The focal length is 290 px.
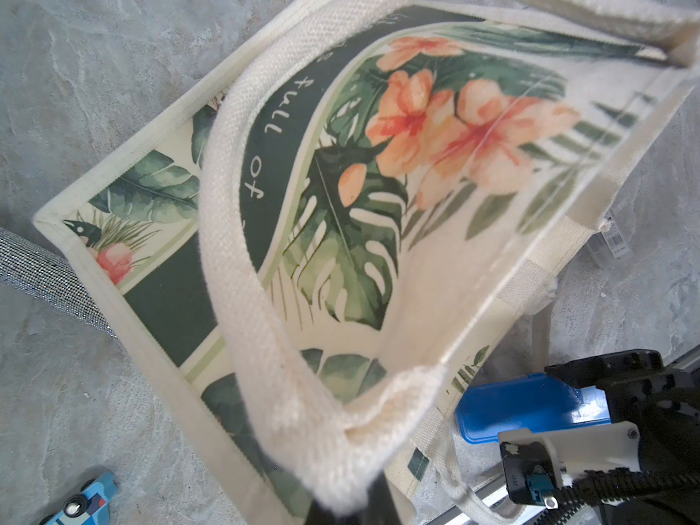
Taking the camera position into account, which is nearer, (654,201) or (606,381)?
(606,381)

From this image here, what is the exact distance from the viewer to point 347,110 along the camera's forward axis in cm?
14.4

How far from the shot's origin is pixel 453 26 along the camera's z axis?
0.506 feet

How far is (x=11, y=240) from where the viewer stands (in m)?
0.259

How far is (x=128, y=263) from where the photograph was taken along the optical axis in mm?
202

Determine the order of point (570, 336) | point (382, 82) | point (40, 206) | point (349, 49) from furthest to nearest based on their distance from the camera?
point (570, 336) → point (40, 206) → point (349, 49) → point (382, 82)

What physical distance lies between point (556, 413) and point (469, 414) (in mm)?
70

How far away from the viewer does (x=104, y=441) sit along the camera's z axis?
0.260m

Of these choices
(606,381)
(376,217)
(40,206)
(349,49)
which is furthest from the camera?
(40,206)

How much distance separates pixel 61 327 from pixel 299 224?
0.292 metres

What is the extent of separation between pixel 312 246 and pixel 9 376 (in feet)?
1.041

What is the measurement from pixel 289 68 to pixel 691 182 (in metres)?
0.554

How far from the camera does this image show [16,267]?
0.844 feet

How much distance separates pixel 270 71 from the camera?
0.168 metres

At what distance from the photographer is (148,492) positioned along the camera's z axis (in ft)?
0.840

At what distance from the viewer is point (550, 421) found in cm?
23.6

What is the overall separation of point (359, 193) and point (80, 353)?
310 millimetres

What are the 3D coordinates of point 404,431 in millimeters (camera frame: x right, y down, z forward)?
(14, 40, 72)

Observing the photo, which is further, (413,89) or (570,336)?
(570,336)

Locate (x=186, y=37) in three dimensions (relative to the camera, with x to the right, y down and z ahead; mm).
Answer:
(-185, -238, 344)

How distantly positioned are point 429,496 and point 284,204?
30.8 cm

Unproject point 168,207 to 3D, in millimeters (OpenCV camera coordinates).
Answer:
(-136, -38, 223)

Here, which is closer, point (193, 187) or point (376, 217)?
point (376, 217)
